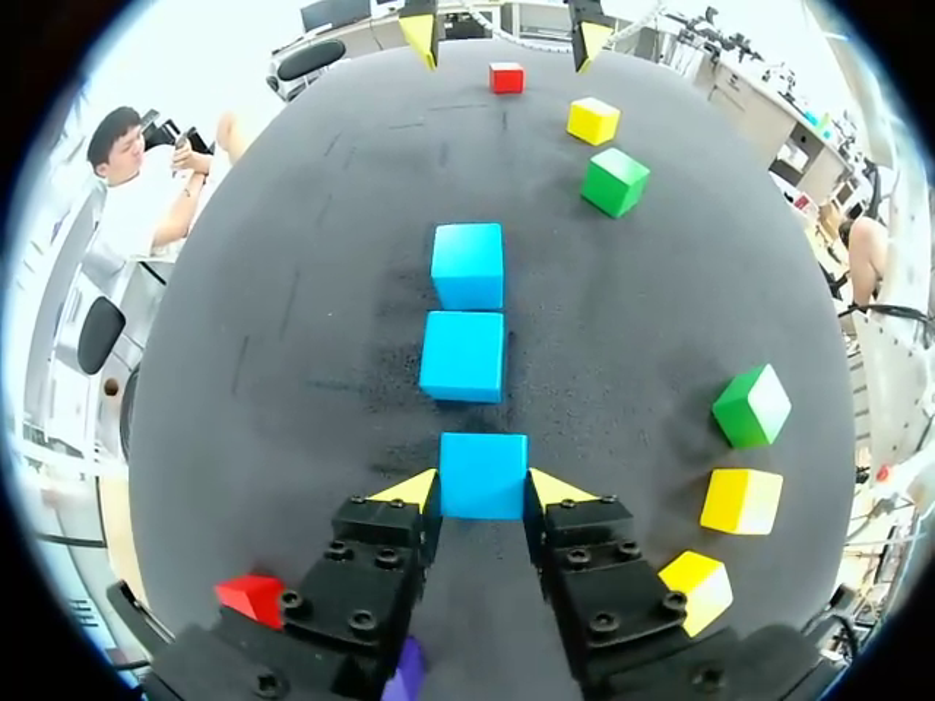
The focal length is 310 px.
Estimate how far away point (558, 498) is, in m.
0.082
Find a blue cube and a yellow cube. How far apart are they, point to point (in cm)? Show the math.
Blue cube: pixel (469, 249), depth ≈ 12.7 cm
Yellow cube: pixel (696, 576), depth ≈ 8.3 cm
Offset across the image ≈ 17.3 cm
Depth offset = 12.7 - 8.3 = 4.4 cm
Total distance = √(offset across the image² + depth offset²) = √(17.3² + 4.4²) = 17.9 cm
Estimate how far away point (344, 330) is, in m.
0.152
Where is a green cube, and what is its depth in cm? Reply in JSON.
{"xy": [615, 178], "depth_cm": 14.3}
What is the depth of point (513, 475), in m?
0.097
